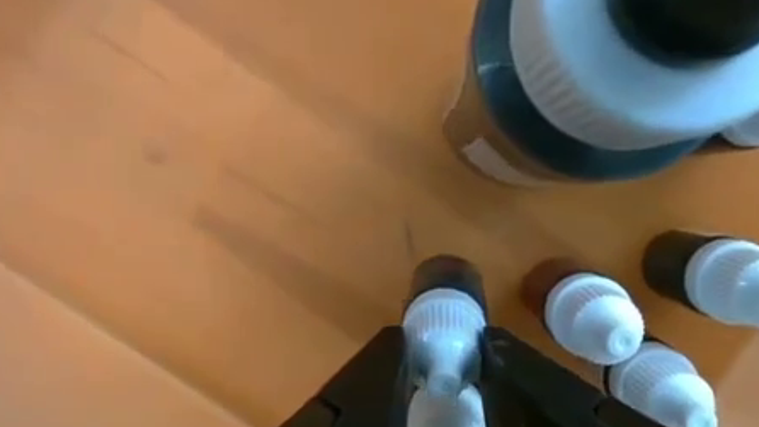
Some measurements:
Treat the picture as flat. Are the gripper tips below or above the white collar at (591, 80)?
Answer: Below
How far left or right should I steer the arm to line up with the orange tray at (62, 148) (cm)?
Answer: Left 10.3 cm
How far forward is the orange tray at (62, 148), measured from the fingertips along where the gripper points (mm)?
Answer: 55 mm
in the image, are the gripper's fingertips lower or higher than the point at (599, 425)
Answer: Higher
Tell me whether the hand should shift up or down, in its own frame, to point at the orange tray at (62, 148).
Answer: Up
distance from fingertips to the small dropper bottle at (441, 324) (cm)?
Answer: 0.5 cm
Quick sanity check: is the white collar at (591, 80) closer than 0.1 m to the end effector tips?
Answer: Yep
